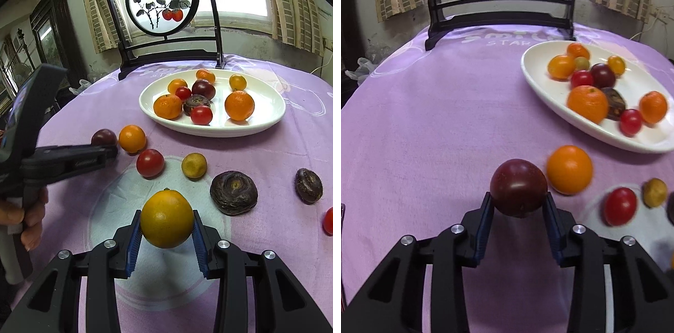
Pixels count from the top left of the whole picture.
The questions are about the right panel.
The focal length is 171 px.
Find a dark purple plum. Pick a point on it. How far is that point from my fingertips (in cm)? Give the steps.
Where the fingertips would meet: pixel (517, 199), depth ≈ 13.1 cm
Dark purple plum: pixel (518, 187), depth ≈ 9.9 cm
Ahead = object depth - fingertip depth = 9.9 - 13.1 = -3.2 cm
Right of the fingertips ≈ 0.1 cm
Down from the fingertips ≈ -1.6 cm
Straight-line distance = √(ahead² + right² + down²) = √((-3.2)² + 0.1² + (-1.6)²) = 3.6 cm
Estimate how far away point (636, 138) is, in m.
0.16
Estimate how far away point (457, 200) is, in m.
0.13
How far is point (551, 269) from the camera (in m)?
0.10
